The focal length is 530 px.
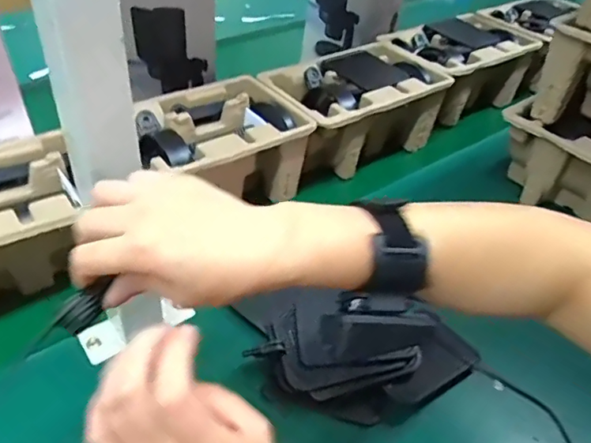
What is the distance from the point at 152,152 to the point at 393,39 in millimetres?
424

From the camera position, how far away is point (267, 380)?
0.444m

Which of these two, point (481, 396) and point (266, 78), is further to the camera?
point (266, 78)

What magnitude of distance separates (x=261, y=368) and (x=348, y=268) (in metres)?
0.182

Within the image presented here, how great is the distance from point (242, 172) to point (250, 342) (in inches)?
8.98

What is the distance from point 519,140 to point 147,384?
0.535 meters

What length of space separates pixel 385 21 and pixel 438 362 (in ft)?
2.137

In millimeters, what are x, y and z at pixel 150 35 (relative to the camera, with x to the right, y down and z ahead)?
(-186, -238, 667)

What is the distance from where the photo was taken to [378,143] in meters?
0.739

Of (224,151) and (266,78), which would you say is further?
(266,78)

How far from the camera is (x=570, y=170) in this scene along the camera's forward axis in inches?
23.73

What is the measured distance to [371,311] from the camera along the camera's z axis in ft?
1.070

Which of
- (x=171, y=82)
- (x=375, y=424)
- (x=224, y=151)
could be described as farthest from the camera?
(x=171, y=82)

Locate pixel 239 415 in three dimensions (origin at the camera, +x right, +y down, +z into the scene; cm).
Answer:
(-3.1, 10.7, 29.4)

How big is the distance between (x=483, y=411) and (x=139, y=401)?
305mm

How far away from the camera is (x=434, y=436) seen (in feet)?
1.426

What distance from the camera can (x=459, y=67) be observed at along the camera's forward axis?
0.735m

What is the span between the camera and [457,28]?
873 mm

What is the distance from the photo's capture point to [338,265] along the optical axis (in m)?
0.303

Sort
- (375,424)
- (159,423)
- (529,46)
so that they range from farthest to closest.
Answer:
1. (529,46)
2. (375,424)
3. (159,423)

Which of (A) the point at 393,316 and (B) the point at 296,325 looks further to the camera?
(B) the point at 296,325

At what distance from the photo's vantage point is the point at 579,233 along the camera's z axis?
33.1 centimetres

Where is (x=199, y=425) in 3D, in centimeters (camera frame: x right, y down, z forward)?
(-4.6, 9.7, 25.4)
